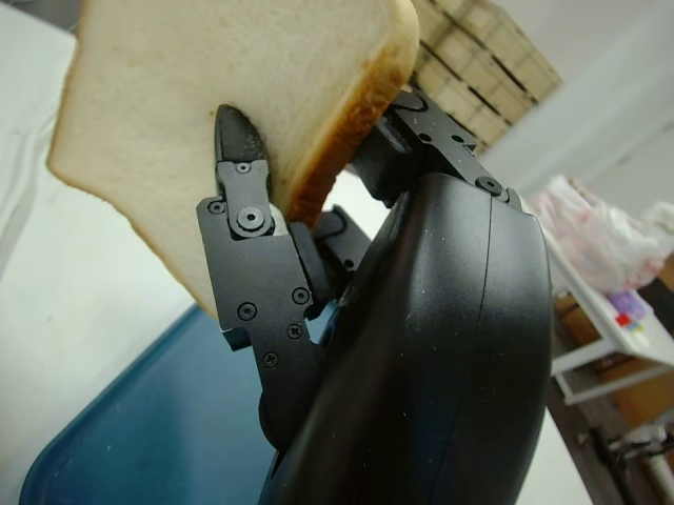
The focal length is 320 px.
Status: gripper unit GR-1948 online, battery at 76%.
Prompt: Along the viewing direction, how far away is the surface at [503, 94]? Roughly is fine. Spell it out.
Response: three hundred centimetres

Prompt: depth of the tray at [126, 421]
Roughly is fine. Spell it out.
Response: eighteen centimetres

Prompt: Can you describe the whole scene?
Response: A black mechanical gripper pinches a slice of bread with a brown crust over a white surface, with a blue tray below. In the background there are stacked tan boxes or blocks, a pale wall and a white table with a plastic bag on it.

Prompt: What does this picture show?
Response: A black robotic gripper is holding a slice of white bread above a white surface with a blue tray on it.

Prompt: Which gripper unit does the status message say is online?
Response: The unit online is GR-1948.

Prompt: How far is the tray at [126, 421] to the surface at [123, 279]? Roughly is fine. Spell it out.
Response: ten centimetres

